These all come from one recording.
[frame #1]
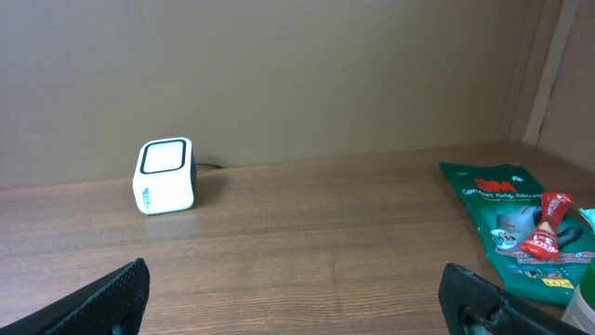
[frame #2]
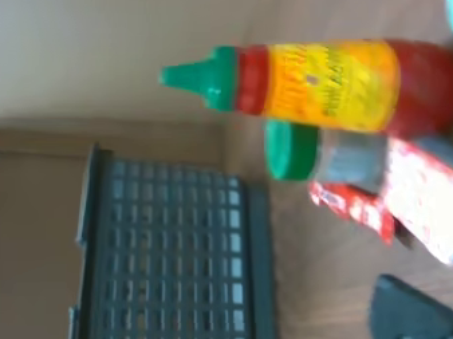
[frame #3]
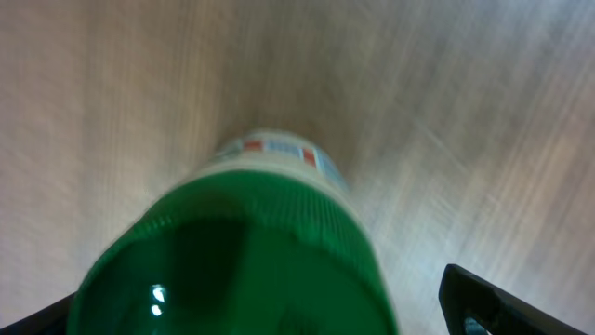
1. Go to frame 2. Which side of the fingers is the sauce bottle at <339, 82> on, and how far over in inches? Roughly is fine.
Just about 4 inches to the right.
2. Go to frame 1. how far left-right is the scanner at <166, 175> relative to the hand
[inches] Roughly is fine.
Maybe 8 inches to the left.
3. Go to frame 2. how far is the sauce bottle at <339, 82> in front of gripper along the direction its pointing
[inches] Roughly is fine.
7 inches along the approach axis.
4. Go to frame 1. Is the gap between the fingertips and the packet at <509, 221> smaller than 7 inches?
No
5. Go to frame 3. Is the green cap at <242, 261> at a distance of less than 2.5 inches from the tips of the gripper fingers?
Yes
